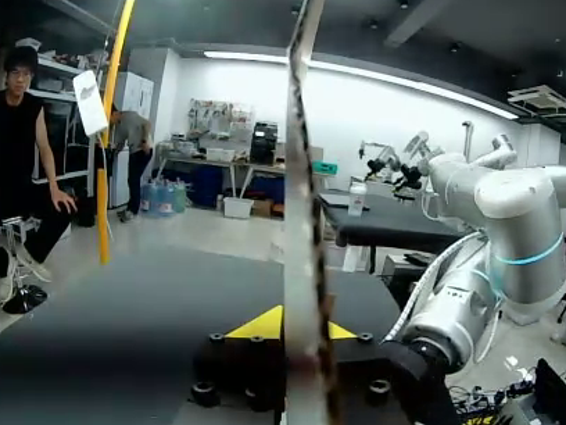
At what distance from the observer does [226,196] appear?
4.41m

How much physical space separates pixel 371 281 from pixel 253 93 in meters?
4.63

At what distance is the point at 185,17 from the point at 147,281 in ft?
16.63

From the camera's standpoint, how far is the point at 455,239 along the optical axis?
1338 millimetres

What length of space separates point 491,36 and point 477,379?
450.0cm

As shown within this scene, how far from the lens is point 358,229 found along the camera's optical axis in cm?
132.0

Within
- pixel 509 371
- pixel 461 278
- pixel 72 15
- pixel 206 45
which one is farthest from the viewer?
pixel 206 45

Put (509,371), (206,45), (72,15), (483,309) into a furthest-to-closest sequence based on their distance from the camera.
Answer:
(206,45), (72,15), (509,371), (483,309)

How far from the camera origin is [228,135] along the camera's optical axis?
4.81 metres

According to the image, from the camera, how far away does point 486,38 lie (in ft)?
10.13

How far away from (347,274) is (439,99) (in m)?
5.29

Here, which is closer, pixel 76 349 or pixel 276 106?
pixel 76 349

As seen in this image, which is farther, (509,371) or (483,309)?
(509,371)

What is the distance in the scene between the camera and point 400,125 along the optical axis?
4.73 meters

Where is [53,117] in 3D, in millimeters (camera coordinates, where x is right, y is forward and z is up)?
(-2377, 2213, 946)

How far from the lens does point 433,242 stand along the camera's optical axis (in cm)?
134.1

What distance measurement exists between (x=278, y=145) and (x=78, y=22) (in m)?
3.87

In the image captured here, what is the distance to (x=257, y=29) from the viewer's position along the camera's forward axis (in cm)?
414.1

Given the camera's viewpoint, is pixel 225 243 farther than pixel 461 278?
Yes

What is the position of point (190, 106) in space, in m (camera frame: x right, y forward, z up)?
(-1.647, 4.776, 1.867)

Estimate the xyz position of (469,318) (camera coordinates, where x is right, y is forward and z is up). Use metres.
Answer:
(0.227, 0.289, -0.133)

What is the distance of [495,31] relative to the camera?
277.2cm

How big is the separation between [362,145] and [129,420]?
4.85 m
